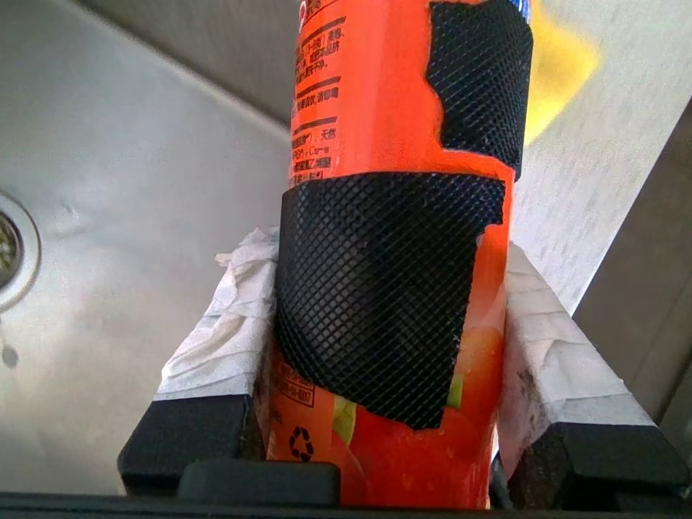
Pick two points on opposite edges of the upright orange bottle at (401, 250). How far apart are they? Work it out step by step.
Actual size ≈ 5.1 cm
Endpoints: (280, 240), (506, 259)
Size in the image = √((506 − 280)² + (259 − 240)²) = 227 px
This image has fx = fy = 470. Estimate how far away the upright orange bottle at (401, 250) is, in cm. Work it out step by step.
Depth = focal length × actual size / size in the image = 470 × 5.1 / 227 = 10.6 cm
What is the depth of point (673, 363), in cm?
108.1
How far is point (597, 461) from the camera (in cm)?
7.5
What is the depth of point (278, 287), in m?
0.113
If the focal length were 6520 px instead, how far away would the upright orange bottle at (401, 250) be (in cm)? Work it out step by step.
Depth = focal length × actual size / size in the image = 6520 × 5.1 / 227 = 146.5 cm
